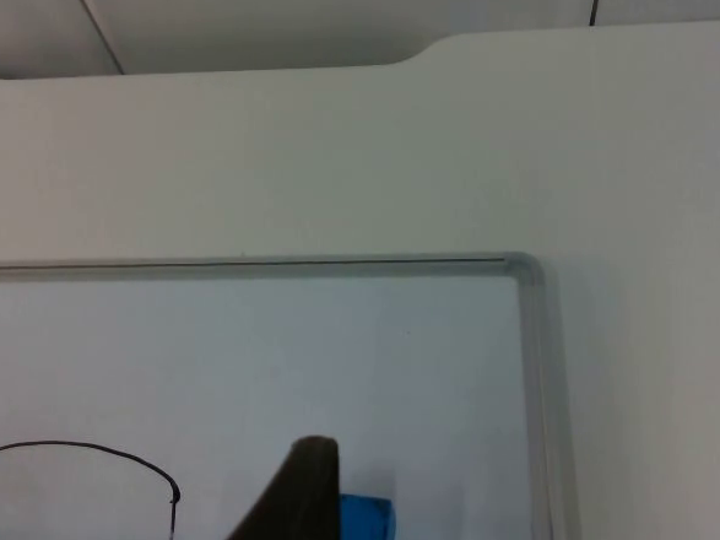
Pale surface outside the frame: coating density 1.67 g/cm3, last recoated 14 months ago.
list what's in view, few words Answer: framed whiteboard, black curved line, blue object, dark gripper finger, pale panel
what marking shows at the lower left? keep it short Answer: a thin curved black line
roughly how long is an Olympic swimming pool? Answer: An Olympic swimming pool is 50 metres long.
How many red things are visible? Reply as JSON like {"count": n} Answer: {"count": 0}
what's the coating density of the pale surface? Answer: 1.67 g/cm3
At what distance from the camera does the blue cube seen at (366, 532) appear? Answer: 360 mm
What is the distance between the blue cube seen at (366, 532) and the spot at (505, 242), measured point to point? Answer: 225 mm
